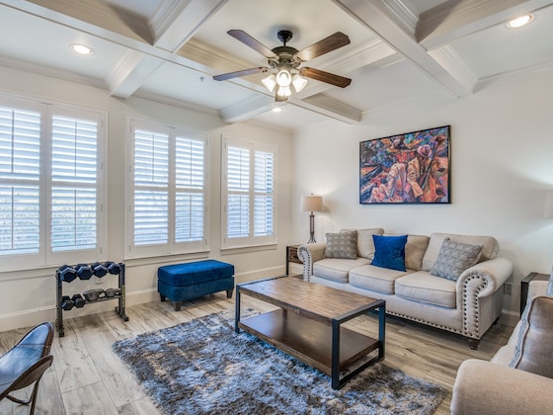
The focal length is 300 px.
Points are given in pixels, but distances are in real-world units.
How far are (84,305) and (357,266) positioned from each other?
3.22 metres

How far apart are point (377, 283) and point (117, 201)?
3289 mm

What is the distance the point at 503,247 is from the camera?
3.30 meters

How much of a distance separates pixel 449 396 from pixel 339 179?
137 inches

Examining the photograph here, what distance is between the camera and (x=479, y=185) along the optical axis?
137 inches

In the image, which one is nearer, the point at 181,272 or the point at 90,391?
the point at 90,391

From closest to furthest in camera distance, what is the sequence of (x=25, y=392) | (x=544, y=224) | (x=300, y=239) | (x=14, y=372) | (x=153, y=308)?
(x=14, y=372) < (x=25, y=392) < (x=544, y=224) < (x=153, y=308) < (x=300, y=239)

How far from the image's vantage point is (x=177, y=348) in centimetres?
276

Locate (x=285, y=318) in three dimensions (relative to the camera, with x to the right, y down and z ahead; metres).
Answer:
(0.10, 1.14, 3.09)

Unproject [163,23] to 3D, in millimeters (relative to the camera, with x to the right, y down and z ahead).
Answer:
(-864, -1413, 2345)

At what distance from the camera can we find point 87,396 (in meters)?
2.11

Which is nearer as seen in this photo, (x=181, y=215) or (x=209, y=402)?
(x=209, y=402)

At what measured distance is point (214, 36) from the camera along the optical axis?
2.63m

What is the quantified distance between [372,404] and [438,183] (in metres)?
2.80

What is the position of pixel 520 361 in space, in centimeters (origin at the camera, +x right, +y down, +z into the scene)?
(95, 60, 115)

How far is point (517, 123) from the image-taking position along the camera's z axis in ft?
10.5

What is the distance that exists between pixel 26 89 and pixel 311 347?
3.84m

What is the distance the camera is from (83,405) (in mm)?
2018

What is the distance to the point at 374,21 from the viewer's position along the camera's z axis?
206 cm

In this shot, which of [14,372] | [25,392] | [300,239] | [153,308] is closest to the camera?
[14,372]

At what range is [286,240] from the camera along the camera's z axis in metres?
5.78

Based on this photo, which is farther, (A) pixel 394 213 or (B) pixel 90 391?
(A) pixel 394 213

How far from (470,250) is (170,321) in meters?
3.30
